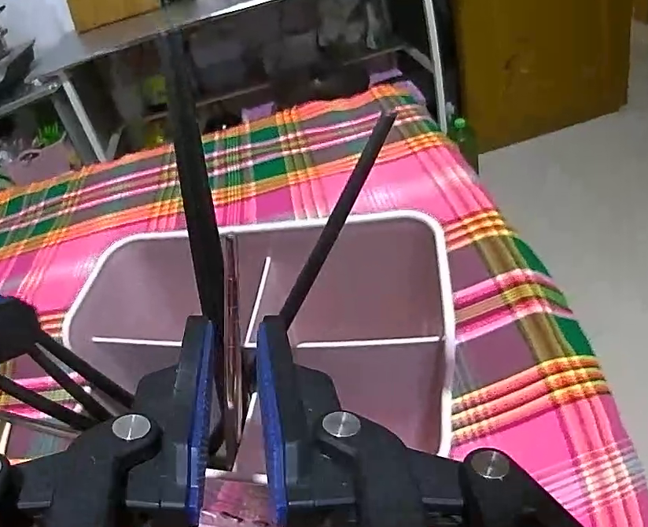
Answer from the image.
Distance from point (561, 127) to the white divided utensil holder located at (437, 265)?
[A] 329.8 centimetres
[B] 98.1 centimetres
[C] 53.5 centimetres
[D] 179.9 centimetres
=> [D]
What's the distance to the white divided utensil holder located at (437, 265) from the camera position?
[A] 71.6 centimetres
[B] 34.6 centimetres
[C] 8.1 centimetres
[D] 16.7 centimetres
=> [D]
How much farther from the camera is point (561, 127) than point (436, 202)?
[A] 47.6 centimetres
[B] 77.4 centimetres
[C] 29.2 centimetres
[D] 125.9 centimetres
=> [D]
